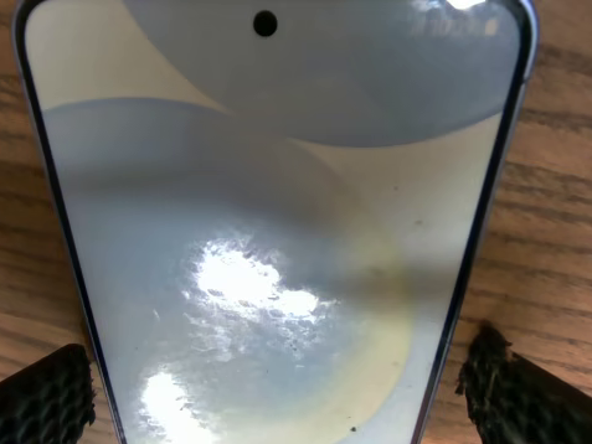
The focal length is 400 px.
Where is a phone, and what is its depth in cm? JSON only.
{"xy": [273, 132], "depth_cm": 6.8}
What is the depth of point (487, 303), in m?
0.088
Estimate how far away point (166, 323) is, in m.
0.089
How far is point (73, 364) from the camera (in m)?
0.089
